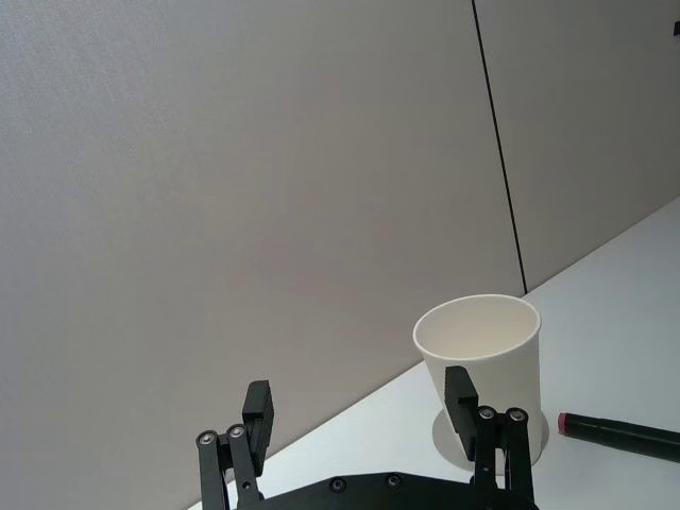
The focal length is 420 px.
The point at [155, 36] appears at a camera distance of 0.306 meters.
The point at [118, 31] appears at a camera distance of 0.295 meters.
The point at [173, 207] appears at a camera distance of 0.329 meters.
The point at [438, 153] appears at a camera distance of 0.434 meters.
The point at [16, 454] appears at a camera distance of 0.301 meters.
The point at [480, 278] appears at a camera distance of 0.489 meters.
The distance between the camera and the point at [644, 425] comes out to 0.317 meters.
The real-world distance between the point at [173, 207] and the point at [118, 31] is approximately 0.130 meters.
